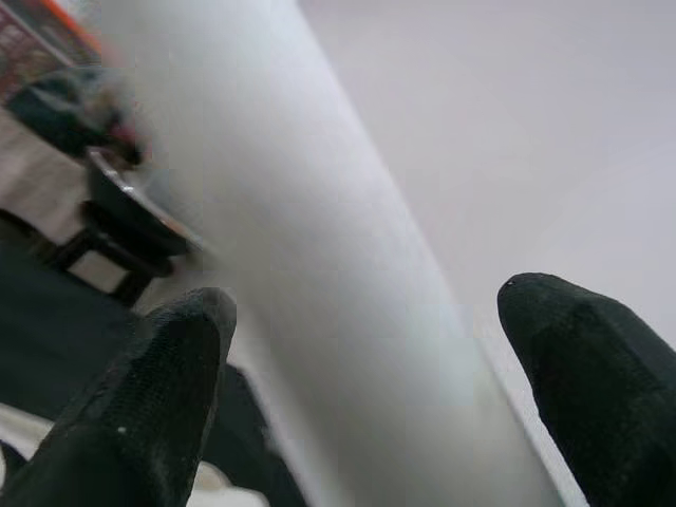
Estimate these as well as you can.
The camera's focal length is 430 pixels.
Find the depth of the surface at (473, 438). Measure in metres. 0.096 m
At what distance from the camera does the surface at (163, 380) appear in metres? 0.066 m
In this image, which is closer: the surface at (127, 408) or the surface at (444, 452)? the surface at (127, 408)
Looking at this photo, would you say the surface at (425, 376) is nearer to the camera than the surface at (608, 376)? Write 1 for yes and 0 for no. 0
